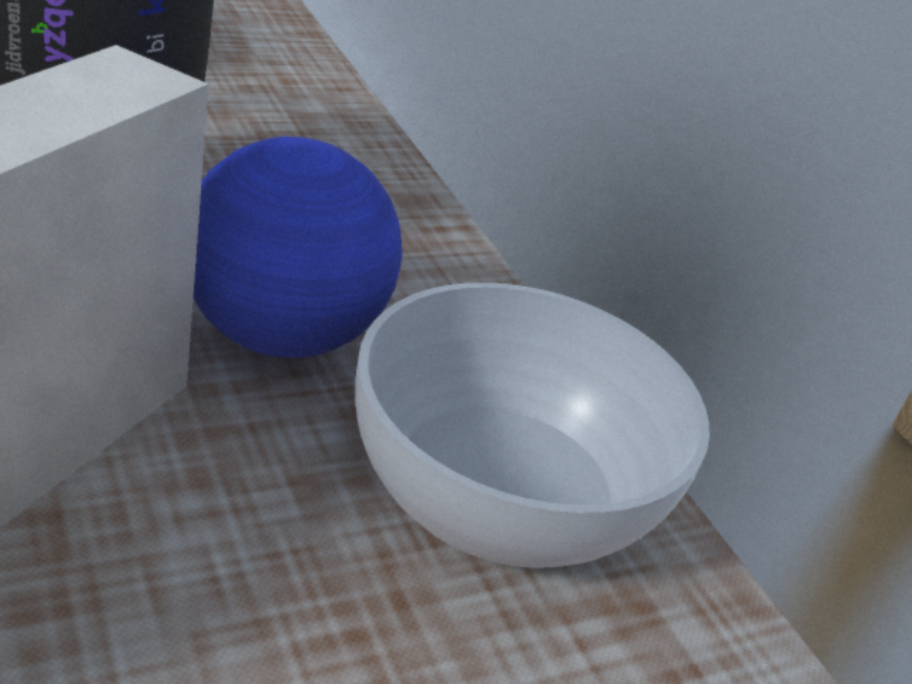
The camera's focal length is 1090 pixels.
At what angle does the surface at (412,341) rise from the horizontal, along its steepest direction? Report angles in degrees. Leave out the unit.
76

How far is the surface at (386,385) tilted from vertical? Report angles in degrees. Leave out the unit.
26

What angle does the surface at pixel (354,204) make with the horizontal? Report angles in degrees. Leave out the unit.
37

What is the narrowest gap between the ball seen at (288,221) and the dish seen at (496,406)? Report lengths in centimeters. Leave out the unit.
0.9

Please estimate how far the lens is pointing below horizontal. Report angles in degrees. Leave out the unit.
35

